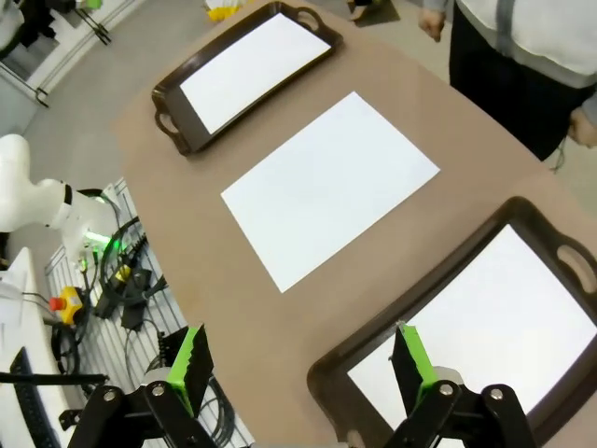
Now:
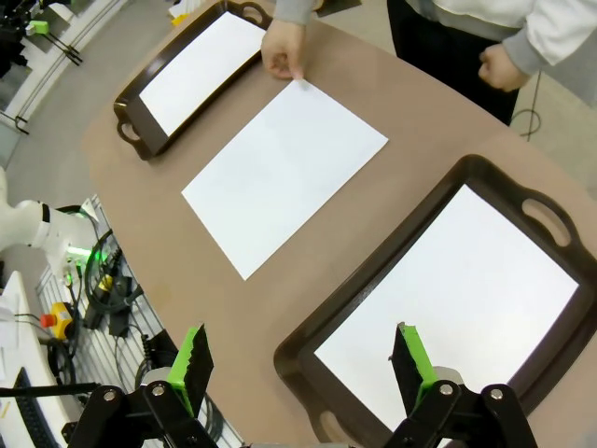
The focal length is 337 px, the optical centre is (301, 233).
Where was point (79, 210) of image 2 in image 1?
[100, 194]
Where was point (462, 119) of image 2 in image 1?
[510, 159]
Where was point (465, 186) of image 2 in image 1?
[508, 226]
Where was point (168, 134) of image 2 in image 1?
[210, 132]
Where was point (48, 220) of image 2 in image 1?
[69, 202]
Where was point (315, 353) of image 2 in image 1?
[348, 373]
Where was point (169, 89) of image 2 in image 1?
[213, 84]
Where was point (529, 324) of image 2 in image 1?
[551, 363]
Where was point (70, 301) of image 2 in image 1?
[82, 286]
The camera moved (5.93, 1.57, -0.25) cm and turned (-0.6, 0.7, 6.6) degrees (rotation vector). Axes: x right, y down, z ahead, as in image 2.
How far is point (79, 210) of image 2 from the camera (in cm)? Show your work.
Same point in image 1: (100, 194)
Lens distortion: too large to triangulate
Depth ≈ 86.4 cm
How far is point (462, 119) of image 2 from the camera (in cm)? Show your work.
Same point in image 1: (510, 159)
Lens distortion: too large to triangulate
Depth ≈ 44.0 cm
